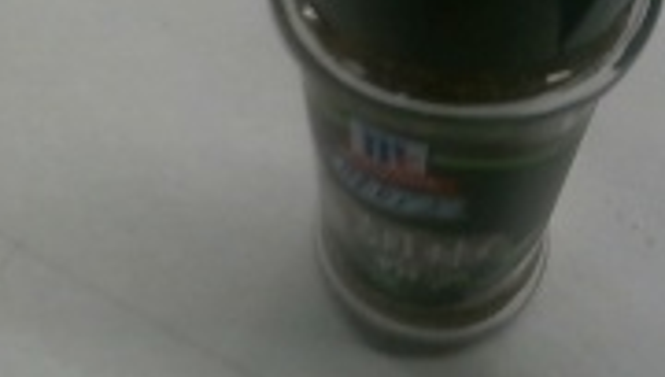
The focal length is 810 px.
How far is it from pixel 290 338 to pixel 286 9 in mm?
80

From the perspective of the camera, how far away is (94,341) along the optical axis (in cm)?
15.0

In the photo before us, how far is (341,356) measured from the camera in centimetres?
14.7

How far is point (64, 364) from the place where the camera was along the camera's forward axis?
14.9cm

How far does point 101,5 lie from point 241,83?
4.3 cm

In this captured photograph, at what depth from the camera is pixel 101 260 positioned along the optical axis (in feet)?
0.52

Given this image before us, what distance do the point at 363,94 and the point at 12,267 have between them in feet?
0.34

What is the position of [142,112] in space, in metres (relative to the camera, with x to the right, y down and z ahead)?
(-0.042, -0.017, 0.174)

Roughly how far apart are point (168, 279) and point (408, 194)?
0.239 feet

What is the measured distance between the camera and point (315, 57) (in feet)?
0.28

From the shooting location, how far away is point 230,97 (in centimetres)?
17.5

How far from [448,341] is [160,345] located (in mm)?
53

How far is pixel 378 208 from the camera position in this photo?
0.345ft

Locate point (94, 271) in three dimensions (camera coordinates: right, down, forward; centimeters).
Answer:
(-4.7, 1.6, 15.7)

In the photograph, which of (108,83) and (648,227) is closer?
(648,227)

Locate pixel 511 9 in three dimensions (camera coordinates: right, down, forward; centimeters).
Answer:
(1.5, -1.5, 6.7)

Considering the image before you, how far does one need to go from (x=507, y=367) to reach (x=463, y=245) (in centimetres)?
4.5

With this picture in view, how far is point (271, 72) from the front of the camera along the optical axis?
17.8cm

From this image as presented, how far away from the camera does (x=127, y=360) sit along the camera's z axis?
0.488ft
